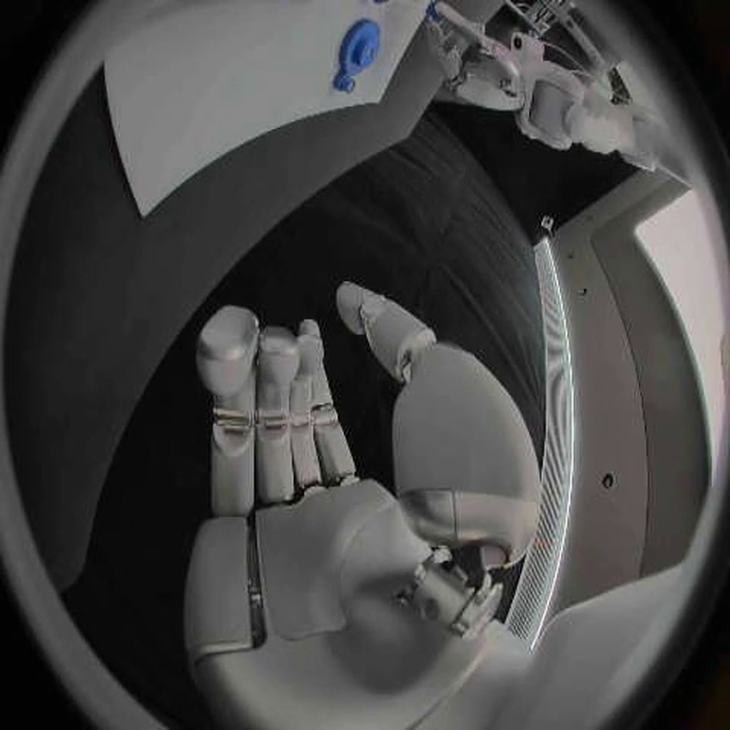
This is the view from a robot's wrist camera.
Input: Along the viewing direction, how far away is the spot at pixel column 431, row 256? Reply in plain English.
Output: The distance from the camera to the spot at pixel column 431, row 256 is 879 millimetres.
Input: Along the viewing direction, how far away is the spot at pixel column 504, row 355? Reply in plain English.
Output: The distance from the camera to the spot at pixel column 504, row 355 is 1000 millimetres.
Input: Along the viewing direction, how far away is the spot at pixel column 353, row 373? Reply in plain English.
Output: The distance from the camera to the spot at pixel column 353, row 373 is 595 millimetres.
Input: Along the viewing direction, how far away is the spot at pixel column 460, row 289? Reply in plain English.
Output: The distance from the camera to the spot at pixel column 460, row 289 is 922 millimetres.
